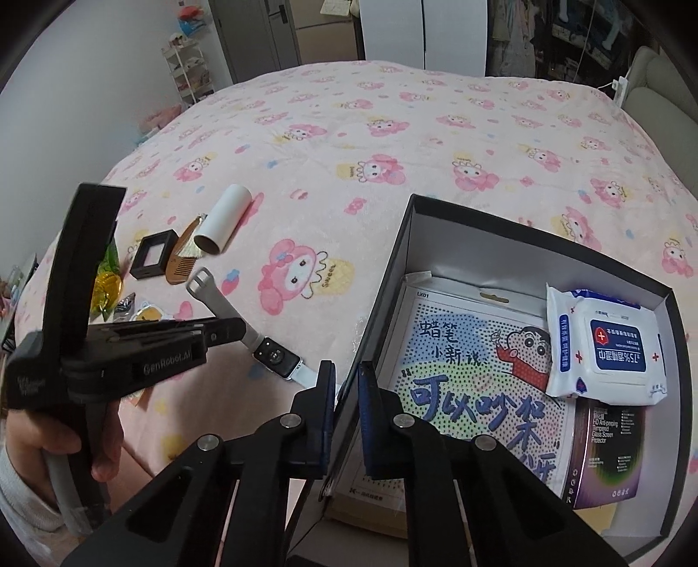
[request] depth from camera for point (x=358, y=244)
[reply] 27.3 centimetres
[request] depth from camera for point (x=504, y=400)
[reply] 15.4 centimetres
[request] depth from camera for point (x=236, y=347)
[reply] 23.1 centimetres
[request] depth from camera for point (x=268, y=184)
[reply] 35.2 centimetres
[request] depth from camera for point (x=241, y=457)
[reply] 6.5 centimetres
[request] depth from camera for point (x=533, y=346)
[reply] 16.9 centimetres
